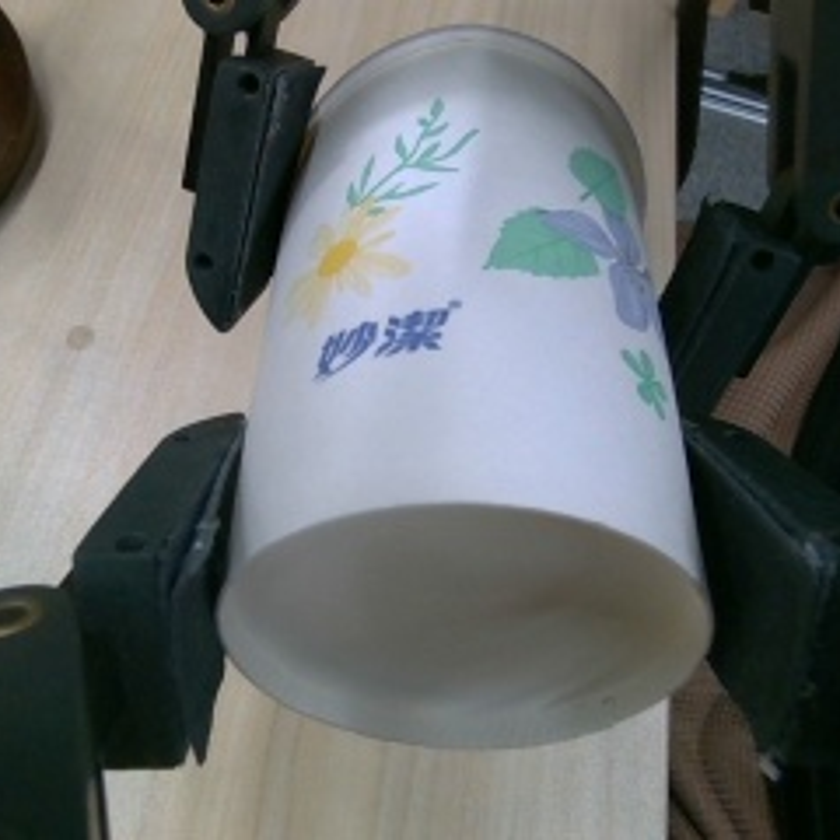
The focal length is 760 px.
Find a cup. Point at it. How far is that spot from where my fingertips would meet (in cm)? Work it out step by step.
Where the fingertips would meet: at (446, 471), depth ≈ 11.4 cm
Cup: at (467, 607), depth ≈ 7.2 cm
Ahead = object depth - fingertip depth = 7.2 - 11.4 = -4.2 cm
Right of the fingertips ≈ -0.2 cm
Down from the fingertips ≈ 1.0 cm
Distance = sqrt(ahead^2 + right^2 + down^2) = sqrt((-4.2)^2 + (-0.2)^2 + 1.0^2) = 4.3 cm
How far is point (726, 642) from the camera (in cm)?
7.8
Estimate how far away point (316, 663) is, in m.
0.081
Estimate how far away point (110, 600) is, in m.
0.065
